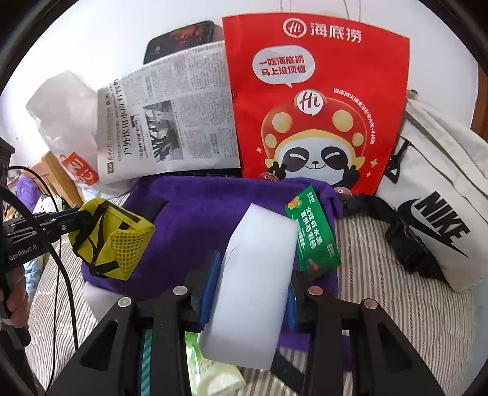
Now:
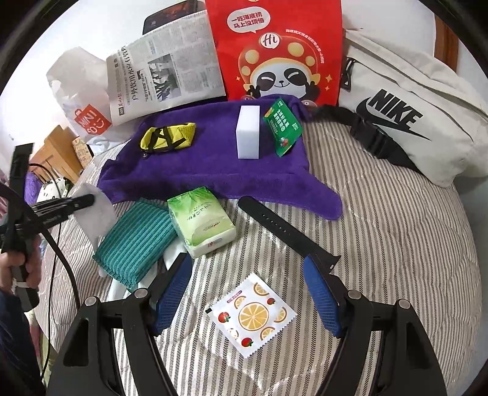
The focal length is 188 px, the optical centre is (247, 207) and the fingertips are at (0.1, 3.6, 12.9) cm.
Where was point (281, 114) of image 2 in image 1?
[311, 213]
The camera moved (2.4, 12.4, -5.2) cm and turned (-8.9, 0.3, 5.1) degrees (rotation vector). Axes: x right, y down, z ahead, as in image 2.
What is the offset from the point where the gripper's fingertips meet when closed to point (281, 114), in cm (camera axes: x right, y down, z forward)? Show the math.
Same point in image 1: (311, 213)
Lens distortion: too large to triangulate
Estimated depth ≈ 28.0 cm
Right of the camera ≈ 5.6 cm
Down from the camera ≈ -15.4 cm
Offset = (right, down, depth) - fingertips = (5.6, -15.4, 28.0) - (0.1, 3.6, 12.9) = (5.5, -19.0, 15.1) cm
Would the fingertips close on that exact spot? no
